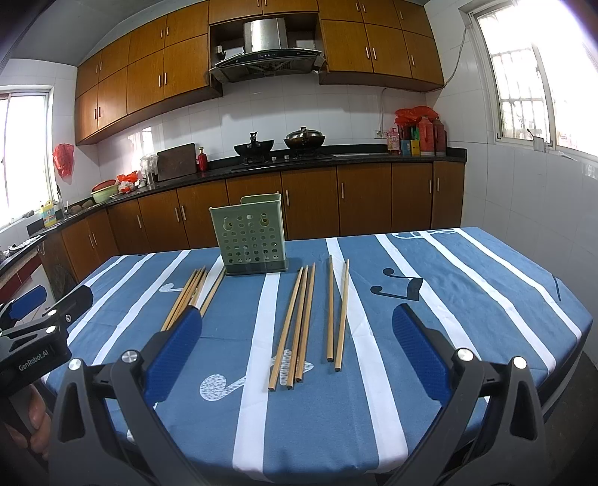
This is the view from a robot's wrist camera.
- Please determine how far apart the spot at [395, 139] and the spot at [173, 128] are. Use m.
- around 2.100 m
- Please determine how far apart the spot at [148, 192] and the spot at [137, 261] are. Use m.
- around 1.185 m
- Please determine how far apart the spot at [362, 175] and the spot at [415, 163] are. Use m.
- around 0.446 m
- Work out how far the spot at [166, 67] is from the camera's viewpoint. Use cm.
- around 121.9 cm
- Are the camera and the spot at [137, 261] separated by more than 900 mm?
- no
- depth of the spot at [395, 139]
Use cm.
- around 183.9 cm
